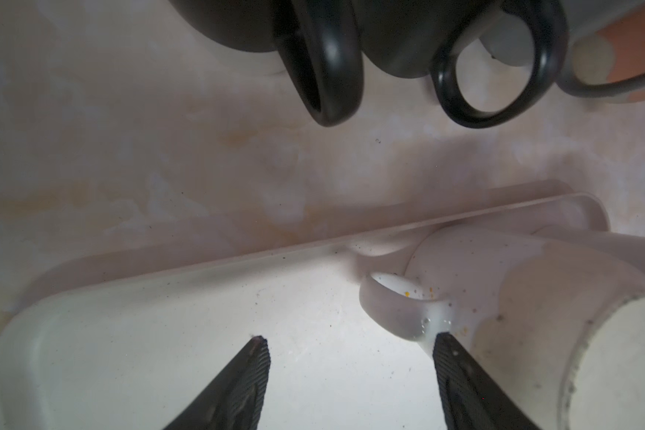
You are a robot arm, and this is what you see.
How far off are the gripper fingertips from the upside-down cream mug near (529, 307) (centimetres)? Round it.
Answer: The upside-down cream mug near (529, 307) is 7cm away.
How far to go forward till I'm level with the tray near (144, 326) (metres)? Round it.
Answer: About 0.03m, forward only.
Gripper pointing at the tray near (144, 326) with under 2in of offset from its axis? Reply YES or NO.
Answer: NO
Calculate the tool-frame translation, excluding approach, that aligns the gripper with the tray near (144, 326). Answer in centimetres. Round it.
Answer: Go 11cm left and 2cm down.
